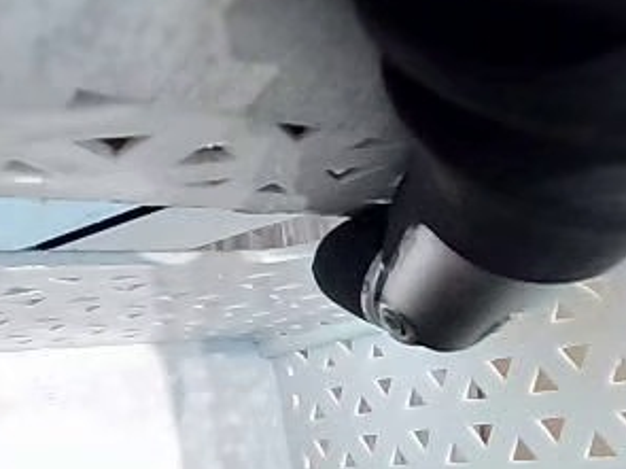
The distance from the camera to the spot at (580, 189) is 7.0 cm.
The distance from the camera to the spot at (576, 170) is 6.7 cm.
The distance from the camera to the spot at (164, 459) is 26.7 cm.
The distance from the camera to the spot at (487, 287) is 9.5 cm.
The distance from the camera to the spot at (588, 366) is 18.9 cm.
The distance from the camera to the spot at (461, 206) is 8.1 cm.
